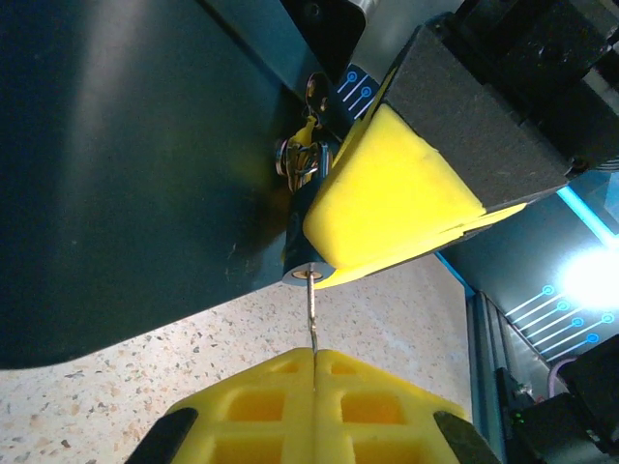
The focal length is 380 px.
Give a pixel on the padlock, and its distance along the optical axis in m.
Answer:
(297, 236), 0.104 m

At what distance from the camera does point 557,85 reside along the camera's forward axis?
0.348ft

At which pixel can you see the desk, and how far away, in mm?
(106,372), 163 mm

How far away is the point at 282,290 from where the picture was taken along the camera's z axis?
0.945 feet

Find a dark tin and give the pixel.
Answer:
(126, 174)

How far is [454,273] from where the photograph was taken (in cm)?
66.8

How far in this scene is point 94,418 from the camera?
0.15 meters

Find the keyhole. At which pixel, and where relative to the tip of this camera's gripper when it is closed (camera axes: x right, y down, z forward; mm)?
[308,275], offset (-2, -22, 10)

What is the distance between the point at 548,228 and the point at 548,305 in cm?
13.9

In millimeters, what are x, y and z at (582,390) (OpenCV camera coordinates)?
(256, 149, 349)

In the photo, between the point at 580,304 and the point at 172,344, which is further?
the point at 580,304

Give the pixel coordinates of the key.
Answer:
(312, 324)

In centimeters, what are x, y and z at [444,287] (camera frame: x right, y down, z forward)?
(20.0, 8.3, 55.7)

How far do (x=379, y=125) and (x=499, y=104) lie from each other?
0.04 m

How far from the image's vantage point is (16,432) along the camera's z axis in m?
0.13

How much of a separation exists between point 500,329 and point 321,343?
461 millimetres

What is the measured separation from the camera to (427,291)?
19.70 inches

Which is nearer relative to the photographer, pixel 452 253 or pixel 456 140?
pixel 456 140

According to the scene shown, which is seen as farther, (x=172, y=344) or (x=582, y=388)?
(x=582, y=388)

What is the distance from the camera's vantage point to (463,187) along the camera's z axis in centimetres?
9.3

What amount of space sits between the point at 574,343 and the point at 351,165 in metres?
0.74

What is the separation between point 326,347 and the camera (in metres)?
0.28
